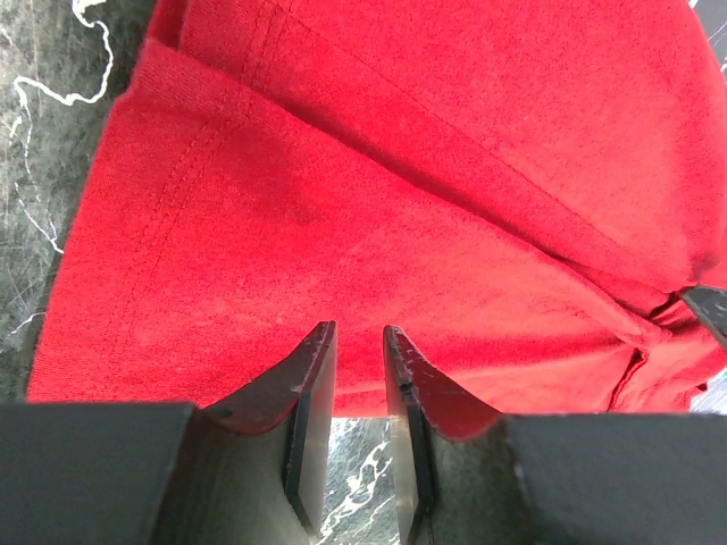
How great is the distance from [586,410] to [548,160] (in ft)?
0.873

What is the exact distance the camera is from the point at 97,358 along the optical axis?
0.481 feet

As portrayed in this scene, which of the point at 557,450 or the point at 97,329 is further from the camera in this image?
the point at 97,329

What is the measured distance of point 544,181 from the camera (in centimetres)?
20.5

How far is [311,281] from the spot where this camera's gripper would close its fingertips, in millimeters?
36

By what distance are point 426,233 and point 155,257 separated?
0.102 metres

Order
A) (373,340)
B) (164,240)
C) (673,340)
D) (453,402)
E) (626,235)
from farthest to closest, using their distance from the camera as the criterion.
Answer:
1. (673,340)
2. (626,235)
3. (373,340)
4. (164,240)
5. (453,402)

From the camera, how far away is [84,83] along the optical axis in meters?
0.111

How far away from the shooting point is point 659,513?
0.097 feet

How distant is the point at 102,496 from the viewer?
0.100ft

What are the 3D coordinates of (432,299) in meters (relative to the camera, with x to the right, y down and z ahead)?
(0.032, 0.011, 0.213)

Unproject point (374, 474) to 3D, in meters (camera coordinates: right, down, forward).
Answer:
(0.006, 0.132, 0.296)

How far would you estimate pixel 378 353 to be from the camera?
21.0 cm

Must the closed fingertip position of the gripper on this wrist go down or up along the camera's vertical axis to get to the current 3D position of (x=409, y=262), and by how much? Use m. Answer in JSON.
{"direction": "up", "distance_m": 0.025}

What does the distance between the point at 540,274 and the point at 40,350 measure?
0.717 ft

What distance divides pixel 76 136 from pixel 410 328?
6.09 inches

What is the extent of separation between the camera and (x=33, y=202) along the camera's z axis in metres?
0.120

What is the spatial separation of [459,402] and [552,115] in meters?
0.151

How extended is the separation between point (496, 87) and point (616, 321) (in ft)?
0.660

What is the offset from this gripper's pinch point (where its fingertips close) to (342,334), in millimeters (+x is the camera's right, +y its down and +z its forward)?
(-8, 6, 48)

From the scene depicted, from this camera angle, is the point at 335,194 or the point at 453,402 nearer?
the point at 453,402

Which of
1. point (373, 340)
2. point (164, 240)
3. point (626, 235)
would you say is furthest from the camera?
point (626, 235)

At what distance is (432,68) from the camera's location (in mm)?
149

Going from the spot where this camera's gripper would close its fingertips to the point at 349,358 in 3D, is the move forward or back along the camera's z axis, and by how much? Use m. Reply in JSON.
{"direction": "forward", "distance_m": 0.054}

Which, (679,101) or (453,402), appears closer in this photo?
(453,402)

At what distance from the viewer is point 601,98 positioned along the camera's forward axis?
0.191 meters

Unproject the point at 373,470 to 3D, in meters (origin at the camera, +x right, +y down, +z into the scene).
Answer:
(0.005, 0.129, 0.293)
